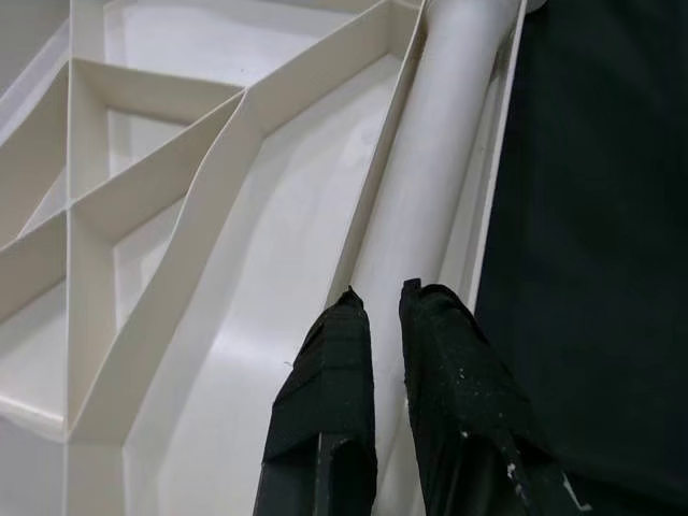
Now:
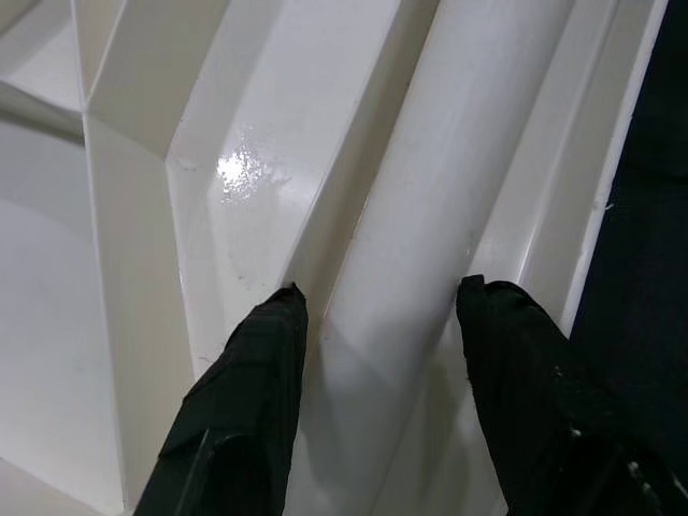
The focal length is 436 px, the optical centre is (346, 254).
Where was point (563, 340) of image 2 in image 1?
on the gripper
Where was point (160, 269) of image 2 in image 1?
out of view
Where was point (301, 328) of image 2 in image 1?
on the gripper
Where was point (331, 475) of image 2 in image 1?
out of view
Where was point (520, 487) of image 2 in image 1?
on the gripper
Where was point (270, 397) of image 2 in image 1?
on the gripper
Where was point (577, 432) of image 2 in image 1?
on the gripper
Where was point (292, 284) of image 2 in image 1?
on the gripper
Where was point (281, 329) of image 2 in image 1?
on the gripper
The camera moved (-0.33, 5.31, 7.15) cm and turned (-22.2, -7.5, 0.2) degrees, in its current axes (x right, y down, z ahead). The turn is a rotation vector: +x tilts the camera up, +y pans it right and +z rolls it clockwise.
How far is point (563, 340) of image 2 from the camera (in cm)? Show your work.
Match in image 1: it moves with the camera, so can't triangulate
Depth ≈ 7.3 cm
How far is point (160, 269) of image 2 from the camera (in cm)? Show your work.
Match in image 1: out of view, so can't triangulate
Depth ≈ 13.4 cm
